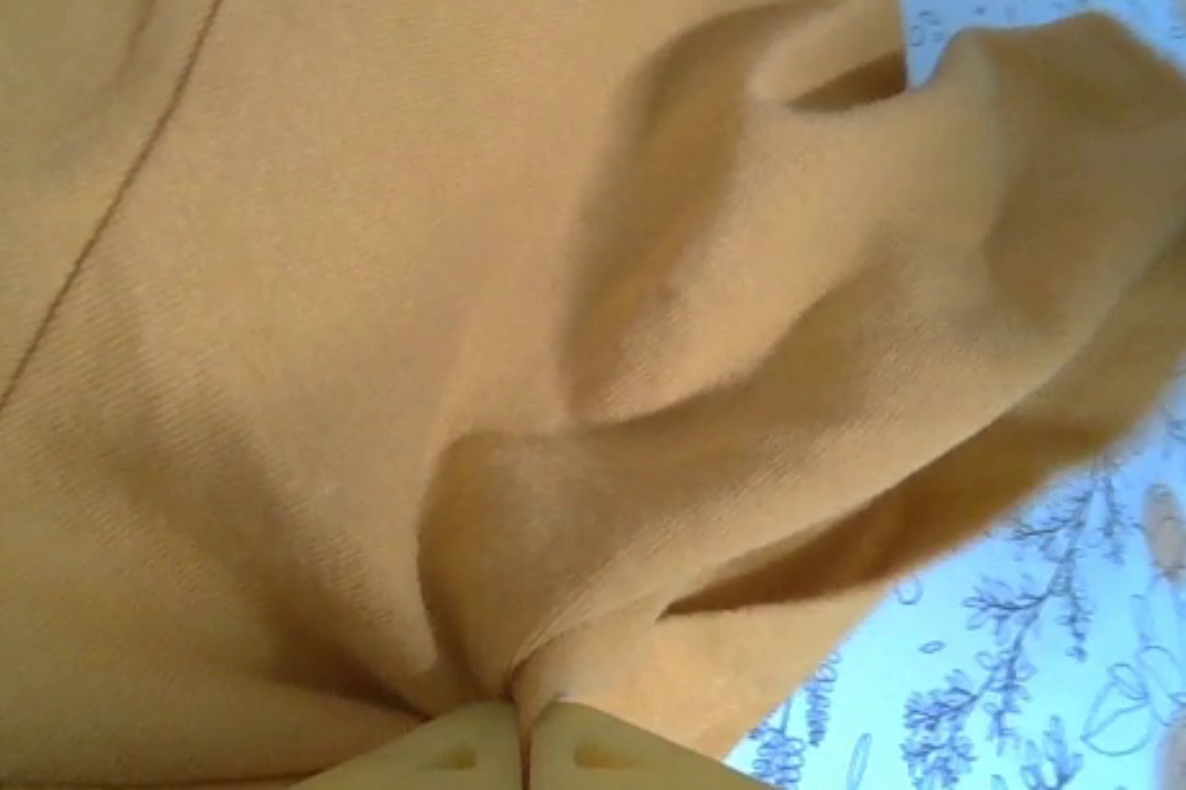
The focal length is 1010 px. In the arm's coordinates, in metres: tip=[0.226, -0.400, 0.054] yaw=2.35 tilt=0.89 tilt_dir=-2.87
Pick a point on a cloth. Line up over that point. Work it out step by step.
Cloth: pixel (328, 256)
Spot straight below the gripper: (372, 739)
Gap right in the image ≈ -0.021 m
Gap up in the image ≈ 0.045 m
Image right, in the arm's axes = (cos(yaw), sin(yaw)) = (cos(2.35), sin(2.35)) = (-0.703, 0.711)
Image up, in the arm's axes = (-sin(yaw), cos(yaw)) = (-0.711, -0.703)
Move = gap right × image right + gap up × image up = -0.021 × (-0.703, 0.711) + 0.045 × (-0.711, -0.703) = (-0.017, -0.047) m
New position = tip + move = (0.226, -0.400) + (-0.017, -0.047) = (0.209, -0.447) m
Distance to move = √((-0.017)² + (-0.047)²) = 0.050 m
Lined up before moving (within 0.02 m)? 0.050 ≥ 0.02, so no
